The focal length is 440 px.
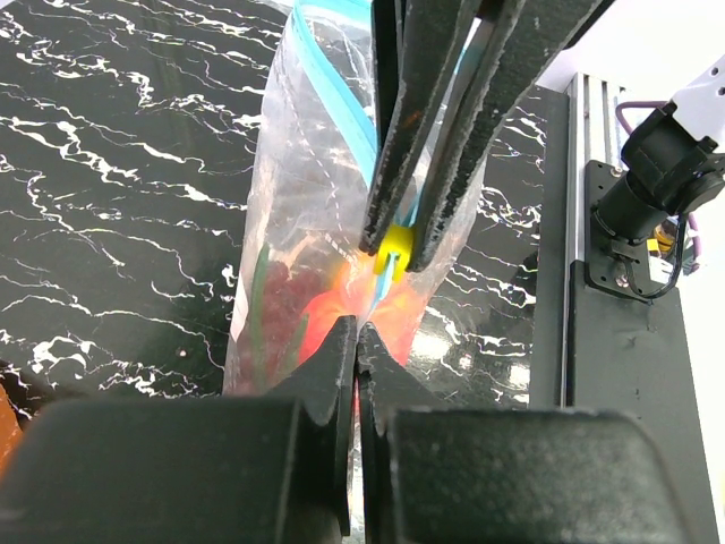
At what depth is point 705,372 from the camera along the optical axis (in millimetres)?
429

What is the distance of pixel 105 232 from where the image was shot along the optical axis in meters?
0.401

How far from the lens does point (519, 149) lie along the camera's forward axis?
565 millimetres

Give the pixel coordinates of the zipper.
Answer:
[335,104]

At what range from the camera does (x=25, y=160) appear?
428 millimetres

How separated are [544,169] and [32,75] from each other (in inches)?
23.97

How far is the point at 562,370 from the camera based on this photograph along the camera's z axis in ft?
1.345

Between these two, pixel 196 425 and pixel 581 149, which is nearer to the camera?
pixel 196 425

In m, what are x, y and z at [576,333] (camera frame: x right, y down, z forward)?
(0.206, 0.056, 0.428)

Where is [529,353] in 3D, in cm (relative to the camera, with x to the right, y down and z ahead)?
(15.4, 7.1, 40.9)

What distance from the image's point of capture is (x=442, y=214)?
0.339 ft

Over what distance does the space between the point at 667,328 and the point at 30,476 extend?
0.536 meters

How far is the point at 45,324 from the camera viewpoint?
0.348m

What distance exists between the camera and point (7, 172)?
16.42 inches

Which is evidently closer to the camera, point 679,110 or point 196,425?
point 196,425

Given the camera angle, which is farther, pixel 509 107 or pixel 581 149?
pixel 581 149

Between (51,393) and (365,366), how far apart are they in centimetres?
32.7

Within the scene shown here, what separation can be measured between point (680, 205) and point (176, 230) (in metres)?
0.481
